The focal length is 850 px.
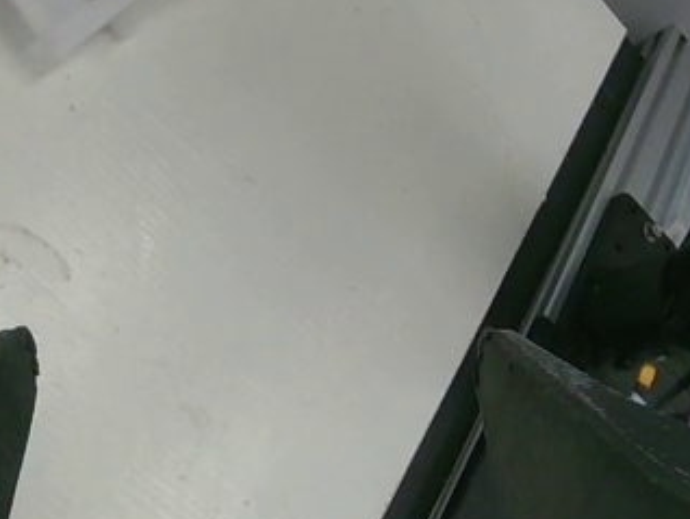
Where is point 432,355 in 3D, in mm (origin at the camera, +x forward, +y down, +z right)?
(504, 55, 50)

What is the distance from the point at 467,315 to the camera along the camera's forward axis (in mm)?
529

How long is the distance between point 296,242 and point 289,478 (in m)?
0.126

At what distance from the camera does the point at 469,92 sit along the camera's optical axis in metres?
0.585

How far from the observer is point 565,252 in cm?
59.5

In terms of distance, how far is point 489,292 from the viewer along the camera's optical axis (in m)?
0.546

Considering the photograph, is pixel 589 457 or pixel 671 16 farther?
pixel 671 16

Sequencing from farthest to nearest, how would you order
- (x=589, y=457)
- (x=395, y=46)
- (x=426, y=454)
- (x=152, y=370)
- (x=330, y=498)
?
(x=395, y=46) → (x=426, y=454) → (x=330, y=498) → (x=152, y=370) → (x=589, y=457)

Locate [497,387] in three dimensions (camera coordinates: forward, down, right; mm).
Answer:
(141, 21, 25)

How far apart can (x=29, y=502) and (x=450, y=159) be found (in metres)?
0.333

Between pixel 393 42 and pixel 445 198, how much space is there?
107mm

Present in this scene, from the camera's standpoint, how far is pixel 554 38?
2.163 ft

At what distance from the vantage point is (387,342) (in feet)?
1.595

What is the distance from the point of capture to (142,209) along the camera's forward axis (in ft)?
1.367

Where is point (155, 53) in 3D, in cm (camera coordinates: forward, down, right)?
(44.5, -11.0, -10.1)

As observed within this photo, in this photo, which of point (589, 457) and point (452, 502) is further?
point (452, 502)

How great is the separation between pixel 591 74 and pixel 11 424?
0.618 meters

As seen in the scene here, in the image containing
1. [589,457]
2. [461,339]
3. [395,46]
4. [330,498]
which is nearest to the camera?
[589,457]

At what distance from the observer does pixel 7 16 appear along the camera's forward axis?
40.0 cm

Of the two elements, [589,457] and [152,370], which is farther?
[152,370]

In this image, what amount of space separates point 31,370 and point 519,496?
84 mm

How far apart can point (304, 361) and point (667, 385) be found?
0.906ft

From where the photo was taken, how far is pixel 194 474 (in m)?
0.397
